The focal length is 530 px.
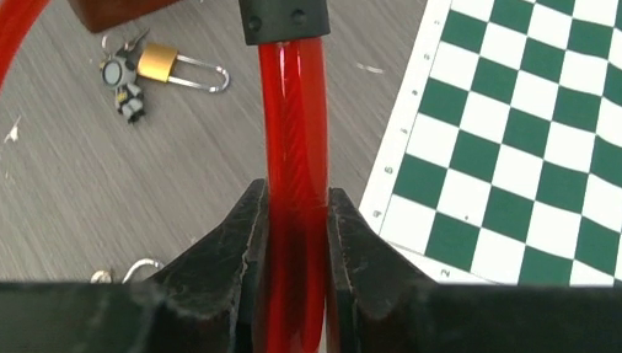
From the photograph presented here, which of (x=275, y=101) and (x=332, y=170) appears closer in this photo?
(x=275, y=101)

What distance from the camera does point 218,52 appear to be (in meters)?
0.446

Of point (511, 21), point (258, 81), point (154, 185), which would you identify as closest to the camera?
point (154, 185)

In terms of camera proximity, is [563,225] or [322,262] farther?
[563,225]

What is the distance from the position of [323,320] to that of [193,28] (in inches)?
14.61

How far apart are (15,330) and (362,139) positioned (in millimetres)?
407

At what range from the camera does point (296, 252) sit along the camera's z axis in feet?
0.378

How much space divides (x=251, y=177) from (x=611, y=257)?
0.290m

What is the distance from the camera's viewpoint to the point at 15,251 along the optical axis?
39.1 centimetres

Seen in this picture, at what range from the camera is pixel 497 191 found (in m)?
0.430

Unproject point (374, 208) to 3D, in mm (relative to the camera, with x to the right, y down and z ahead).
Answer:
(49, 24, 419)

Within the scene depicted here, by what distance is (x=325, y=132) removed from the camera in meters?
0.109

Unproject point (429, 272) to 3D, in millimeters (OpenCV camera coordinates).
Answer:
(90, 72, 409)

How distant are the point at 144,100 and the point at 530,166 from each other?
32.1 centimetres

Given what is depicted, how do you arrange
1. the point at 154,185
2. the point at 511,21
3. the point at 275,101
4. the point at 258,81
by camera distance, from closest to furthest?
the point at 275,101
the point at 154,185
the point at 258,81
the point at 511,21

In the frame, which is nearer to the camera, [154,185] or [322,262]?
[322,262]

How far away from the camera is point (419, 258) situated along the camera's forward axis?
0.411 metres

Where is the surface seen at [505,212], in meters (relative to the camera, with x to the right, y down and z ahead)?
(0.155, 0.028, 0.426)

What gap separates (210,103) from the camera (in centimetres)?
43.3

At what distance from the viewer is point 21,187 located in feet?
1.323

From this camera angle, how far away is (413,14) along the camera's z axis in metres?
0.469

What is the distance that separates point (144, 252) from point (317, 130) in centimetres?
32.2

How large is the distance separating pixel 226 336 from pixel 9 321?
26mm
